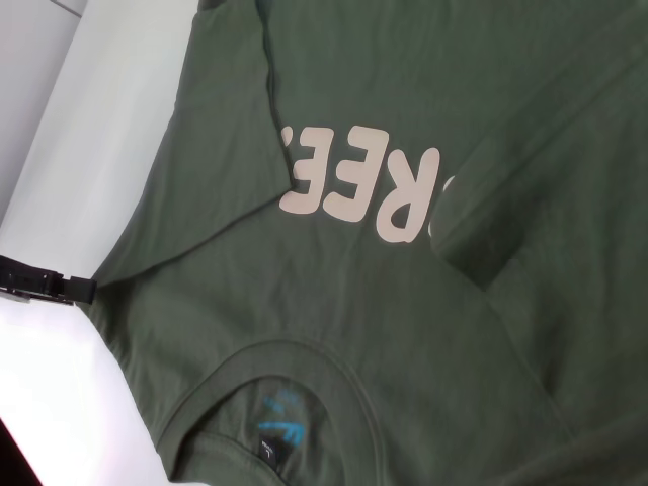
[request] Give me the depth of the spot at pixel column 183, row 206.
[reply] 468 millimeters.
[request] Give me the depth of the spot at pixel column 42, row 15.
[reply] 758 millimeters.
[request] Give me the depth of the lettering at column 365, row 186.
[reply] 343 millimeters.
